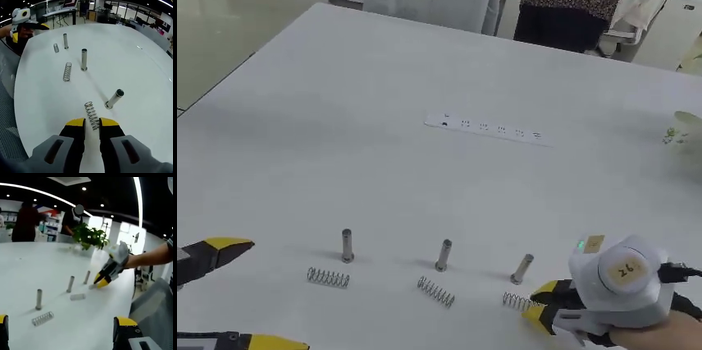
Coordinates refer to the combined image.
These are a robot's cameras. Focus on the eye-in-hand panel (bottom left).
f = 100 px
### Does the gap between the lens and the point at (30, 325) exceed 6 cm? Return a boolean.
true

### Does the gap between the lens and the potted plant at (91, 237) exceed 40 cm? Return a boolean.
true

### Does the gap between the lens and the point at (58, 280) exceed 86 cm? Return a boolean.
false

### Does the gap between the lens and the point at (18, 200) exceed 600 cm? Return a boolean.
false

